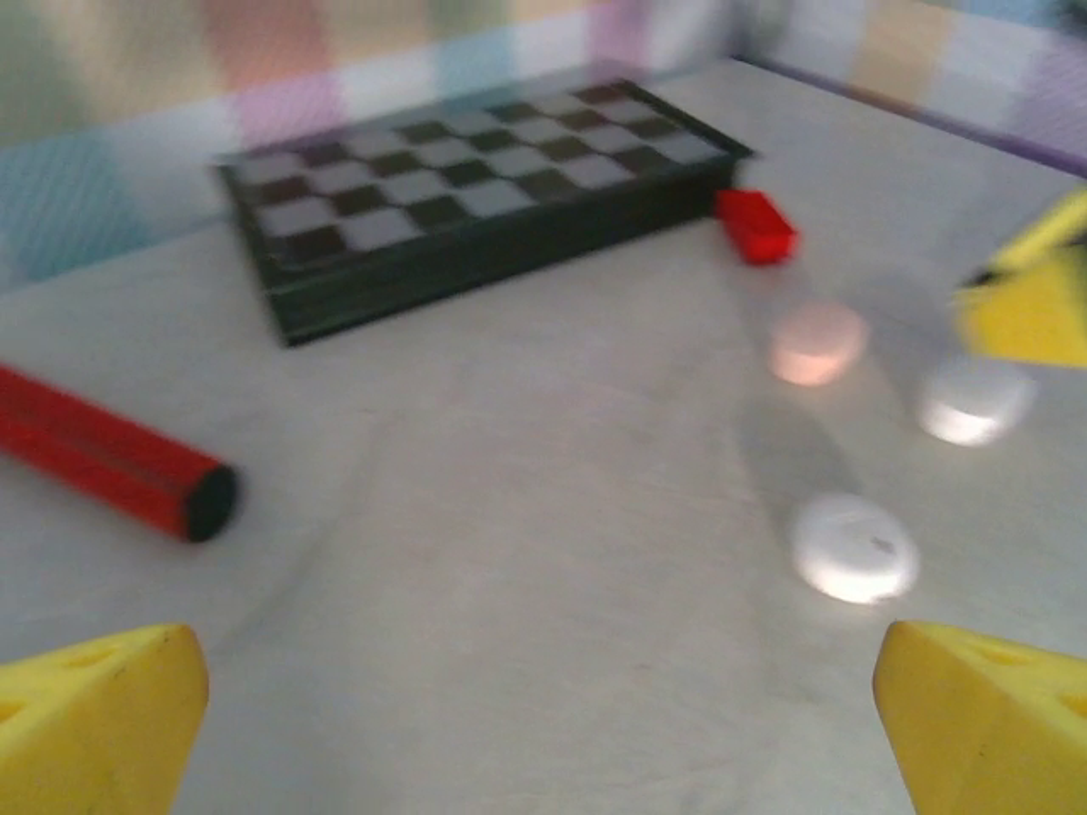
A grasp on the small red block requires a jaw opening of about 0.038 m.
The range from the camera to the pink case is 0.359 m.
From the viewpoint of this photo, the small red block is 0.450 m away.
